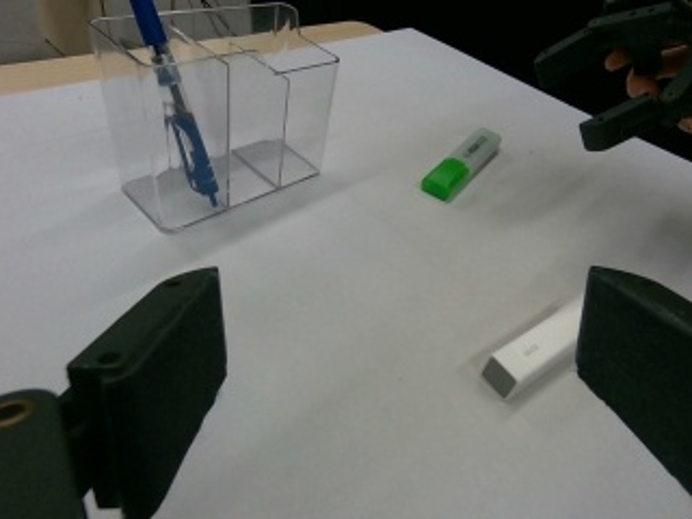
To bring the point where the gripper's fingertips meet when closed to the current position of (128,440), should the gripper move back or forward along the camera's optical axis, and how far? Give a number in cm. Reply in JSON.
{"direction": "back", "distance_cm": 4.7}

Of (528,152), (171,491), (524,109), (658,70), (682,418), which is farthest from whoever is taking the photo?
(524,109)

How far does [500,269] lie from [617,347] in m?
0.231

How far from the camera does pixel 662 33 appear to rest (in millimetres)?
291

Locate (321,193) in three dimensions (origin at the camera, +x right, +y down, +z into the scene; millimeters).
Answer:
(-17, -47, 337)

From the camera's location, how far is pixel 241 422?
0.205 m

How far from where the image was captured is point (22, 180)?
0.295m

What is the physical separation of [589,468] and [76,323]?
0.251 m

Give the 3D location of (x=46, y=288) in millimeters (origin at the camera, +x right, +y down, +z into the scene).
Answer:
(-149, 15, 239)

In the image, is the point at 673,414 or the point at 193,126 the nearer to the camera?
the point at 673,414

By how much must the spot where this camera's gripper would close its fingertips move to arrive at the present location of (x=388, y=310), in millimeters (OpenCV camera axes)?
(10, 21, 153)

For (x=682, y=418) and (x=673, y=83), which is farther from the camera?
(x=673, y=83)

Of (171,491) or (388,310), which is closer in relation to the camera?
(171,491)

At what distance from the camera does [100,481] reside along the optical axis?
6.9 centimetres

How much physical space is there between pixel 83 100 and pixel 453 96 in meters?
0.350

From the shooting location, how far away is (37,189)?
29.2 cm

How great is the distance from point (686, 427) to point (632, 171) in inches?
17.76

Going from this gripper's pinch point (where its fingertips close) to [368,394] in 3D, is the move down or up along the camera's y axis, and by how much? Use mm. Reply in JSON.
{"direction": "down", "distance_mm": 57}

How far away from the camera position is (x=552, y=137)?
471 mm

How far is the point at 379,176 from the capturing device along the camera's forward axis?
36.5 cm

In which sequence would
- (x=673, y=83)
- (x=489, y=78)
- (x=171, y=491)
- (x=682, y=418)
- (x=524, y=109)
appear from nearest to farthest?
(x=682, y=418) → (x=171, y=491) → (x=673, y=83) → (x=524, y=109) → (x=489, y=78)

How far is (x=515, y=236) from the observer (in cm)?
33.7

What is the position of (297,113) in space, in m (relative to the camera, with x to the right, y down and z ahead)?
(-0.030, -0.091, 0.294)

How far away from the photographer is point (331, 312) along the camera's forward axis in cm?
25.8

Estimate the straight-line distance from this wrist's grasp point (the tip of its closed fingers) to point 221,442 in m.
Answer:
0.127

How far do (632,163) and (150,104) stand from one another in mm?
449

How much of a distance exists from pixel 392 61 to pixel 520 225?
0.297 meters
